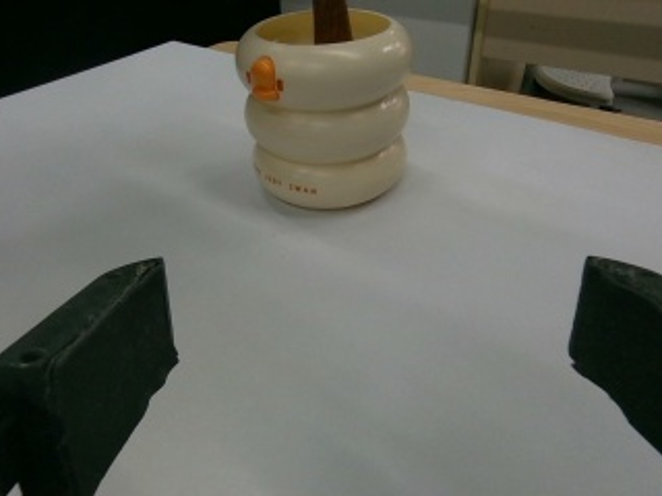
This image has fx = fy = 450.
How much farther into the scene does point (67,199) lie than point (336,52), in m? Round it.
0.08 m.
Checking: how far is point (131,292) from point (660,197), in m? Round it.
0.32 m.
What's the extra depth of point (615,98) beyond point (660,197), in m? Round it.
1.47 m.
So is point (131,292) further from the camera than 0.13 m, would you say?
Nope.
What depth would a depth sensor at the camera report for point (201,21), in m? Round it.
1.29 m.
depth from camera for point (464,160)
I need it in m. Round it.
0.33 m.
